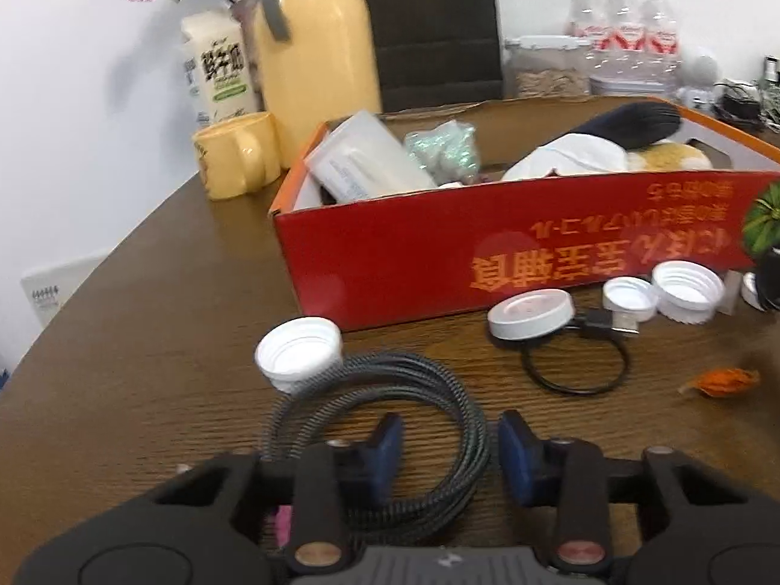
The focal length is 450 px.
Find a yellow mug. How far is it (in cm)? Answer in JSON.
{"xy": [238, 156], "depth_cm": 41.0}
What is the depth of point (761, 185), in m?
0.21
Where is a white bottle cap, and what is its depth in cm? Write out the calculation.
Position in the image: (536, 313)
Opposite edges: (489, 326), (573, 302)
Size in the image = √((573 − 489)² + (326 − 302)²) = 87 px
True size ≈ 4.0 cm
Distance = focal length × true size ÷ size in the image = 450 × 4.0 ÷ 87 = 20.7 cm
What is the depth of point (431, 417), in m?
0.18
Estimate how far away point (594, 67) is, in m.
0.59
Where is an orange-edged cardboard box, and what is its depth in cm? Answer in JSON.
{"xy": [412, 256], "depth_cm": 20.6}
